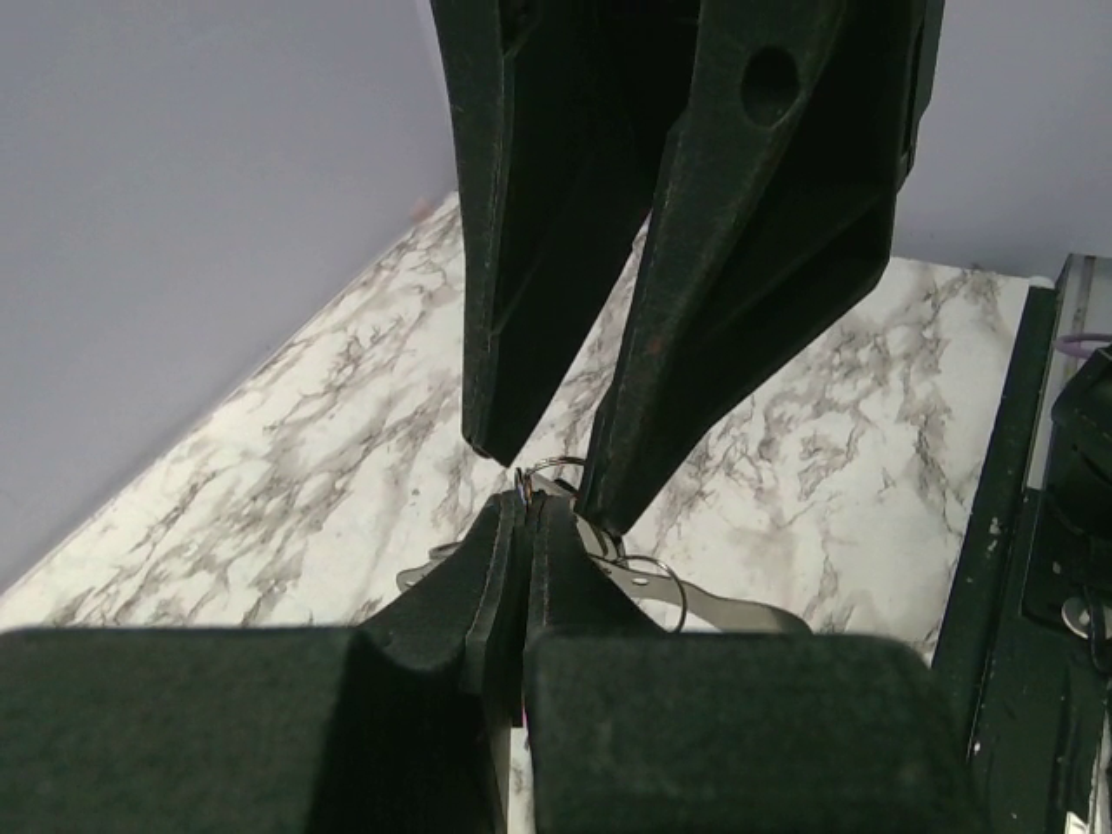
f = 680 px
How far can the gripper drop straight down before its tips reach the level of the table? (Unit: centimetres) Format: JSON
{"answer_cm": 34.3}
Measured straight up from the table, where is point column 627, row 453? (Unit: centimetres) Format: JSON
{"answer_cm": 37.1}
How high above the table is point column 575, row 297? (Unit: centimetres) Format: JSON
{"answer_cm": 36.8}
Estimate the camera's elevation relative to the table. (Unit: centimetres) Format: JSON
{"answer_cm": 46.4}
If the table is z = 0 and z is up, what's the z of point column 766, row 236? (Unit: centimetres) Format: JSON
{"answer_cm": 39.3}
